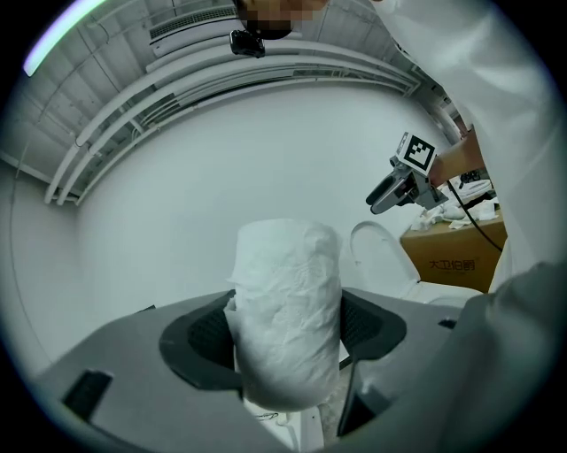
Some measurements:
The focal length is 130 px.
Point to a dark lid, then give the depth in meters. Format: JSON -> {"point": null, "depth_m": null}
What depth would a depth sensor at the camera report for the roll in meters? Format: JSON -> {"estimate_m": 0.061}
